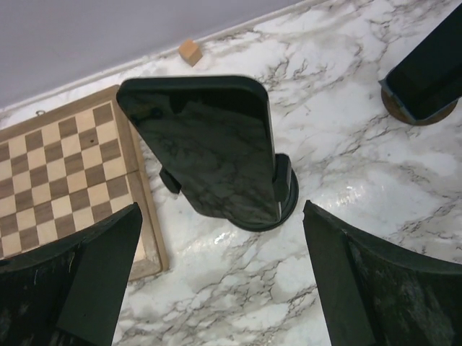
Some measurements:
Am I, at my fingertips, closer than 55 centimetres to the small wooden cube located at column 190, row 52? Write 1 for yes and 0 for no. 1
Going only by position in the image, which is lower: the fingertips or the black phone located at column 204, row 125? the fingertips
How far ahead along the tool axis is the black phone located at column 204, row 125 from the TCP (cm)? 2.1 centimetres
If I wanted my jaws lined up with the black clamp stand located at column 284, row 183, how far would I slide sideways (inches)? 1.5 inches to the right
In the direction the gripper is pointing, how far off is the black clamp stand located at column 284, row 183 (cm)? 2.5 centimetres
